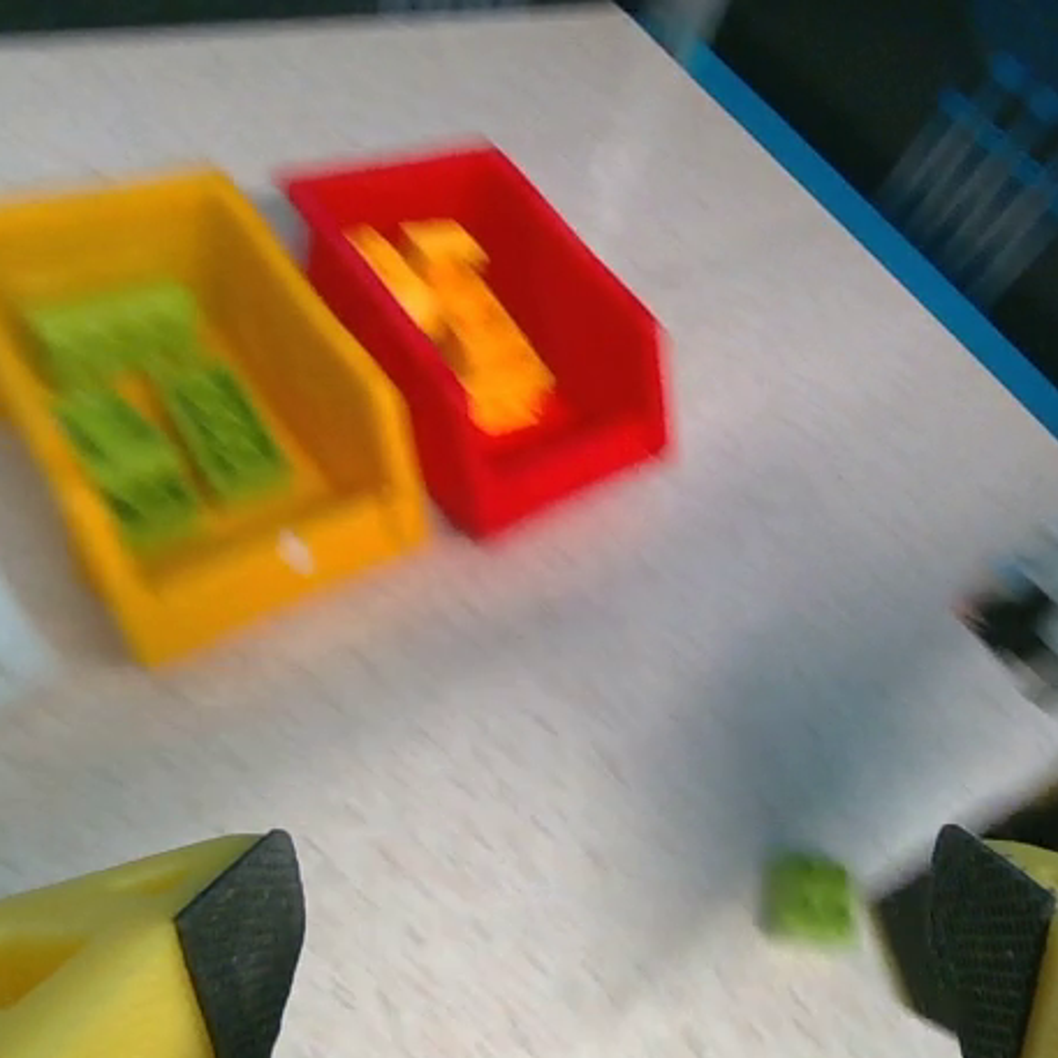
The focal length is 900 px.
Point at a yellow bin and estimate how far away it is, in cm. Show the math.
Position in the image: (10, 255)
Opposite edges: (85, 188), (291, 600)
Size in the image = √((291 − 85)² + (600 − 188)²) = 461 px
Physical size ≈ 18.0 cm
Depth = focal length × physical size / size in the image = 900 × 18.0 / 461 = 35.1 cm
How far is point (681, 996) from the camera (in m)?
0.339
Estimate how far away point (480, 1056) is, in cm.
30.5
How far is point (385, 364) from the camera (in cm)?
38.7
